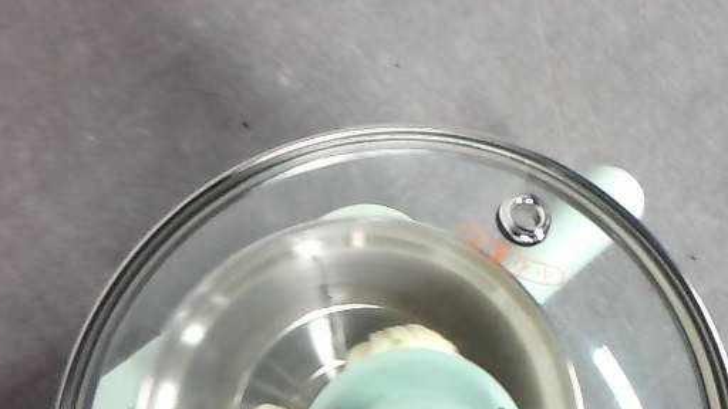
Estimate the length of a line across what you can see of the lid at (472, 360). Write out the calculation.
True size ≈ 15.9 cm
Edge pixels: (66, 378), (720, 350)
Apparent size = √((720 − 66)² + (378 − 350)²) = 655 px
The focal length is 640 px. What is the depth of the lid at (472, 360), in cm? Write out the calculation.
Distance from the camera = focal length × true size ÷ apparent size = 640 × 15.9 ÷ 655 = 15.5 cm
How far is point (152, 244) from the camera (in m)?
0.158
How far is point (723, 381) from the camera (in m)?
0.161
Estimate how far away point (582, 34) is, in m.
0.449
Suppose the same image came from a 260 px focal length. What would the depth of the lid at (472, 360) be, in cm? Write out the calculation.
Distance from the camera = focal length × true size ÷ apparent size = 260 × 15.9 ÷ 655 = 6.3 cm
